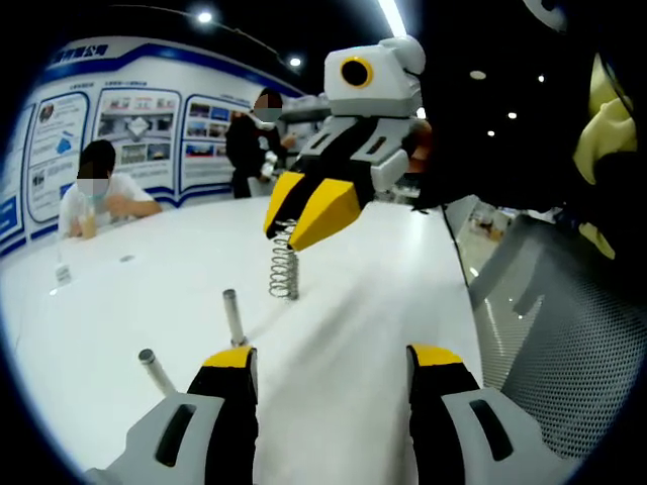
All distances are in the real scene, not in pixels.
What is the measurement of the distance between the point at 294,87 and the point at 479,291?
3.799 meters

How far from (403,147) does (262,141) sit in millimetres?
1608

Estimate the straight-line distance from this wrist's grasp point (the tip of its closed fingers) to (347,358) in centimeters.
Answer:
7.5

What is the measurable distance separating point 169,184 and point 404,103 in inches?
91.99

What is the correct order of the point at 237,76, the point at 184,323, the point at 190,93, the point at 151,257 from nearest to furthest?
the point at 184,323, the point at 151,257, the point at 190,93, the point at 237,76

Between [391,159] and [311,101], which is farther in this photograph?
[311,101]

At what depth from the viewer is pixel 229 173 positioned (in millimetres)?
2336

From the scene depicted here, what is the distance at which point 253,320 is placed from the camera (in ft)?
0.701

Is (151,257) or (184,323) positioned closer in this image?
(184,323)

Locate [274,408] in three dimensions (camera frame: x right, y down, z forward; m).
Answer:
(-0.039, 0.116, 0.119)

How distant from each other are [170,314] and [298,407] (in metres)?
0.183

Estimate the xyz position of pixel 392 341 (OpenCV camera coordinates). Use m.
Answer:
(0.066, 0.096, 0.199)

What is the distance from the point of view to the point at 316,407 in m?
0.124

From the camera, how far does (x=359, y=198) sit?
12.8 cm

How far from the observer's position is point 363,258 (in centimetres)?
41.9

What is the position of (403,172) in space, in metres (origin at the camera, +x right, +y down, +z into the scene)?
(0.053, -0.053, 0.138)

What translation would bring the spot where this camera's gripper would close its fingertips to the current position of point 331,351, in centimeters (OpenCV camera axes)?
(-0.1, 3.8, 6.8)

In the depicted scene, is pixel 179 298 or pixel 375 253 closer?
pixel 179 298

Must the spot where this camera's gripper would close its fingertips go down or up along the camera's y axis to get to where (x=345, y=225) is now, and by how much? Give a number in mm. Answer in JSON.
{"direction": "up", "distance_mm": 72}

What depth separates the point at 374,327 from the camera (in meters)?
0.220

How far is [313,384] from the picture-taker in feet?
0.477

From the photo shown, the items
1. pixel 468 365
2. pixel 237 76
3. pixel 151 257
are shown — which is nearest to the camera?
pixel 468 365

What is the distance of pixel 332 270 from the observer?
0.357 metres

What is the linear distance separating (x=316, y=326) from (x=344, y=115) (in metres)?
0.211

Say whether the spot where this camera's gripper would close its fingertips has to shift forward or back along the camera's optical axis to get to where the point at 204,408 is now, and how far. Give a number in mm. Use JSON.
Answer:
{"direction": "back", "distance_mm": 68}

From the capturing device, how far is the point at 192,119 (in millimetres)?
1633

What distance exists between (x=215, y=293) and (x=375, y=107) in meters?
0.278
